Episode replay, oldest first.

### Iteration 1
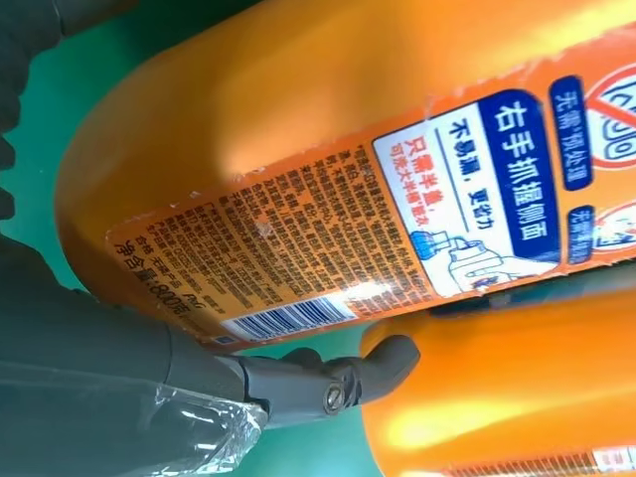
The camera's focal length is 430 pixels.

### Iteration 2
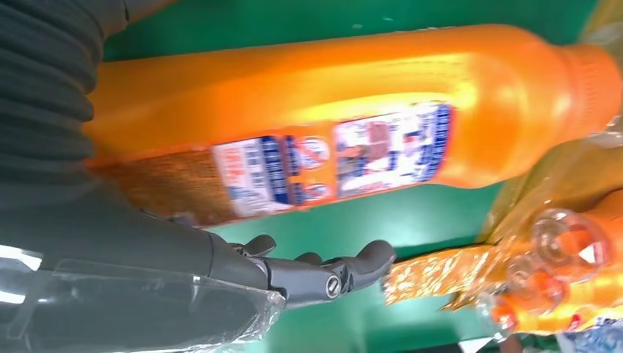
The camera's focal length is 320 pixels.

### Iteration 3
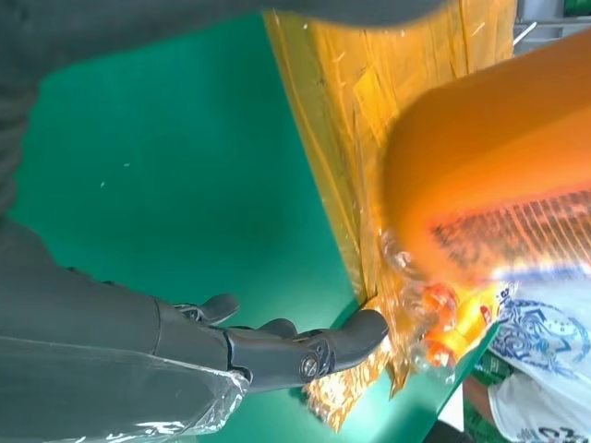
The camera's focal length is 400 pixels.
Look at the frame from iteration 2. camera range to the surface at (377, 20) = 16.7 centimeters
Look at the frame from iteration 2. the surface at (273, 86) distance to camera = 13.1 centimeters
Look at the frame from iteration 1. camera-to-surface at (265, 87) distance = 8.2 centimeters
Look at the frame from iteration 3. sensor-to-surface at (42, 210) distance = 18.8 centimeters
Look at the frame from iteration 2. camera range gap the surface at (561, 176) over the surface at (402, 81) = 13.1 centimeters
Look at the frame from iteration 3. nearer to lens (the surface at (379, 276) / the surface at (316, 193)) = The surface at (316, 193)
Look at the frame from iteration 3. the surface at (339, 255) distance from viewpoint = 36.1 centimeters
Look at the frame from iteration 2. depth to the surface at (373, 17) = 16.6 centimeters
